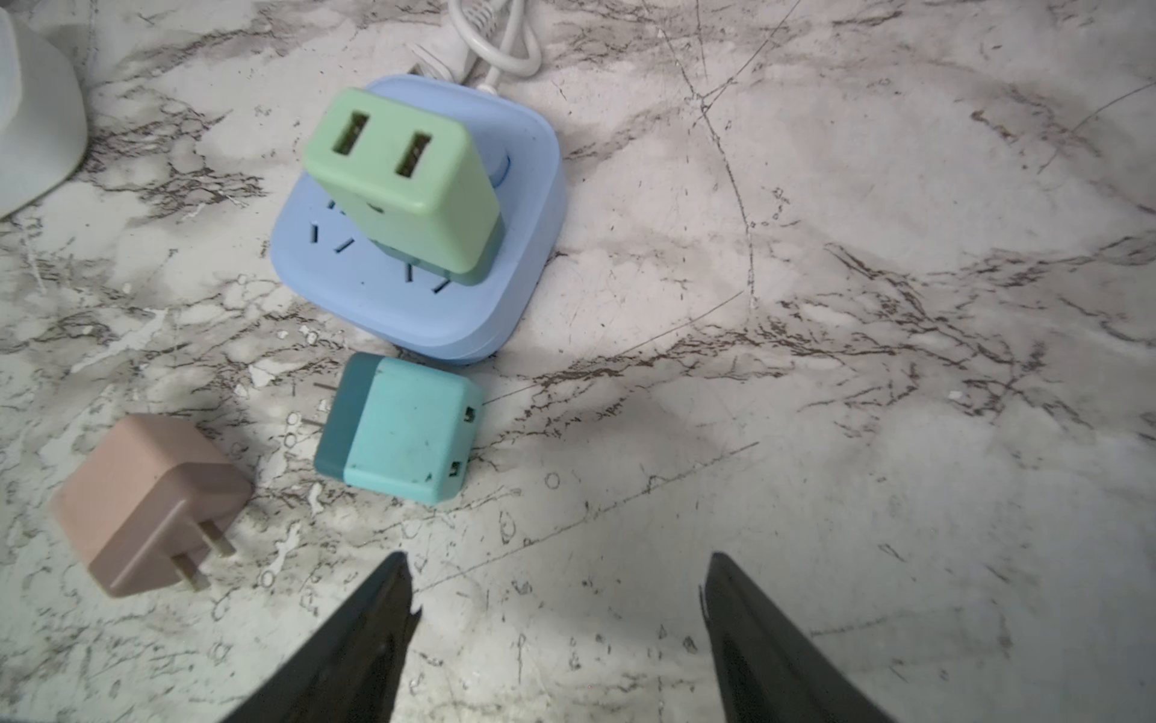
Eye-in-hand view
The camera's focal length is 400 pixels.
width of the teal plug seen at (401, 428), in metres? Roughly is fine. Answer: around 0.05 m
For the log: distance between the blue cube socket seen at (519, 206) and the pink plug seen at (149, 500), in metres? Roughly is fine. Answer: around 0.16 m
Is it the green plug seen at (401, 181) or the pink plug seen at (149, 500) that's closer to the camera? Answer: the green plug
